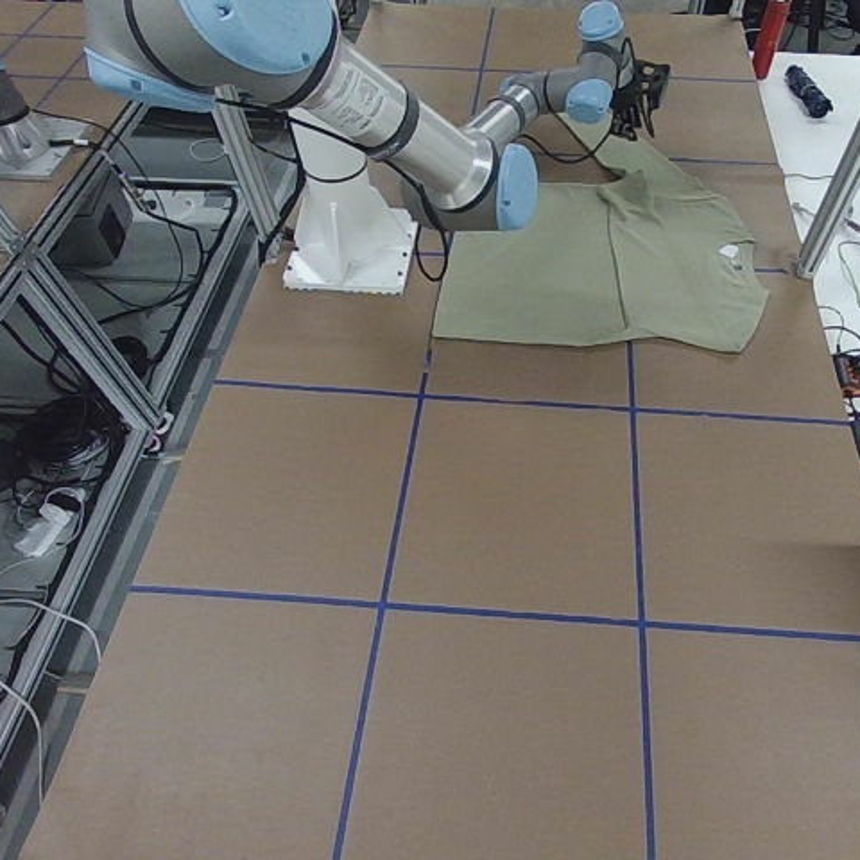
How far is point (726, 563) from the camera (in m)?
1.063
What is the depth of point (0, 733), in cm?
158.0
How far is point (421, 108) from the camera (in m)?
0.776
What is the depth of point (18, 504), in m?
1.896
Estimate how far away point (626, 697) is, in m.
0.945
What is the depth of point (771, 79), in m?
2.100
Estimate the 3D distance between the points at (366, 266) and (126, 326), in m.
1.358
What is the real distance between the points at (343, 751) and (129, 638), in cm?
37.4
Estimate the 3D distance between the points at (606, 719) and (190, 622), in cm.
63.6
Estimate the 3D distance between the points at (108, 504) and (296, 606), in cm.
123.2
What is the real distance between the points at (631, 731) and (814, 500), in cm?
50.4
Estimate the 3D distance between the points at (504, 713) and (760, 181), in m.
1.375
